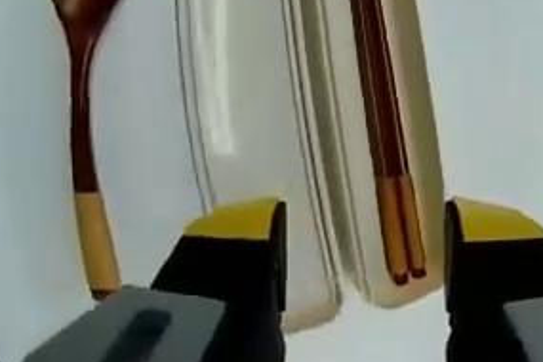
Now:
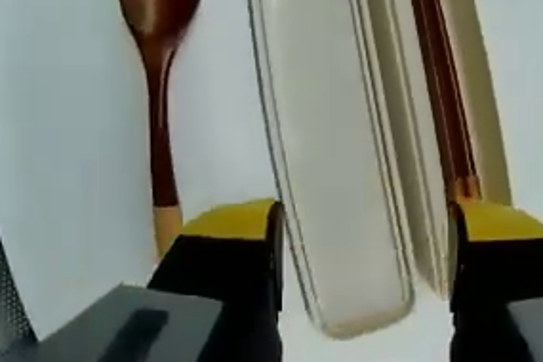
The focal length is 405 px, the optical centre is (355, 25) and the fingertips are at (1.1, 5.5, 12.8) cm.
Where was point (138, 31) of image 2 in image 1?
[63, 12]
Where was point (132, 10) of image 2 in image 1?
out of view
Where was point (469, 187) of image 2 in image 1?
[402, 187]
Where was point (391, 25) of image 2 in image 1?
[319, 17]
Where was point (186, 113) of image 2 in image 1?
[108, 98]
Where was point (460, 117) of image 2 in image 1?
[394, 115]
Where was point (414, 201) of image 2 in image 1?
[338, 199]
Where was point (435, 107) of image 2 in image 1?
[367, 104]
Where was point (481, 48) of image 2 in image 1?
[419, 46]
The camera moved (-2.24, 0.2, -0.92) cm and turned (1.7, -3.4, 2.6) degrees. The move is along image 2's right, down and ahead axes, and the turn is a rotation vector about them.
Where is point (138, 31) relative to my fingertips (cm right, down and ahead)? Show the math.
In image 1: (63, 12)
Lens distortion: too large to triangulate
Depth by eye ~ 15.6 cm
Right of the camera ~ -9.3 cm
Down from the camera ~ 0.2 cm
Offset = (right, down, depth) - fingertips = (-9.3, 0.2, 15.6) - (1.1, 5.5, 12.8) = (-10.4, -5.3, 2.8) cm
Would the fingertips close on that exact spot? no
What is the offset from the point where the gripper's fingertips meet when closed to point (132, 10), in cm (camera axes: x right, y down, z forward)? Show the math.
In image 1: out of view, so can't triangulate
Depth by eye ~ 15.5 cm
Right of the camera ~ -9.6 cm
Down from the camera ~ -0.7 cm
Offset = (right, down, depth) - fingertips = (-9.6, -0.7, 15.5) - (1.1, 5.5, 12.8) = (-10.7, -6.2, 2.7) cm
Would the fingertips close on that exact spot? no
